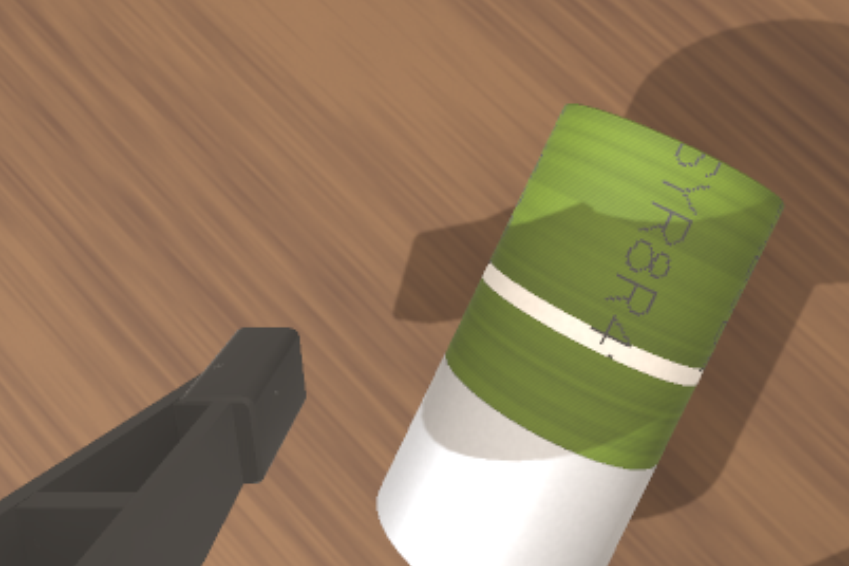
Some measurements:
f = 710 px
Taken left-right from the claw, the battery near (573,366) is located 0.5 cm to the left.
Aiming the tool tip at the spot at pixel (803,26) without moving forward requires 3.3 cm to the right and 4.6 cm up.
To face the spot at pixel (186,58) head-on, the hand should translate 7.4 cm to the left and 3.9 cm up.
